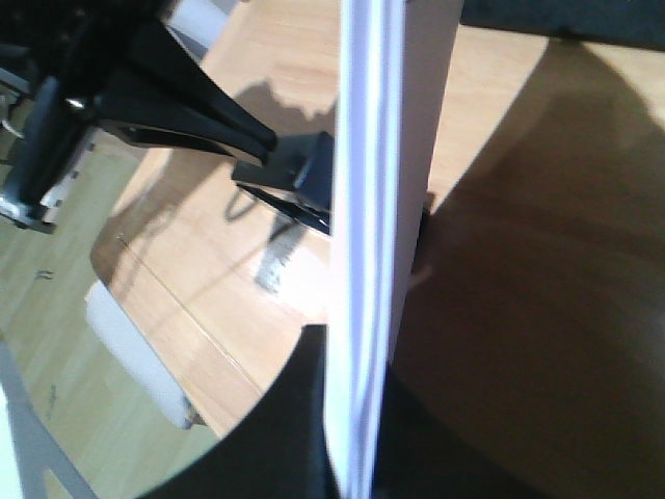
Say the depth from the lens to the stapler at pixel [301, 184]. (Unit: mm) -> The camera is 227 millimetres from the stapler at pixel [301, 184].
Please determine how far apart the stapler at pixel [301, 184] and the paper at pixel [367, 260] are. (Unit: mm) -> Close to 149 millimetres.
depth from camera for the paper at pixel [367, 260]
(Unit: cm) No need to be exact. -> Maybe 8 centimetres.
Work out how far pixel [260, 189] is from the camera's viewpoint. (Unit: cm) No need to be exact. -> Looks like 28 centimetres.
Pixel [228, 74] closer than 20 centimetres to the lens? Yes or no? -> no
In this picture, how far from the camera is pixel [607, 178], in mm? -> Roughly 228 millimetres.
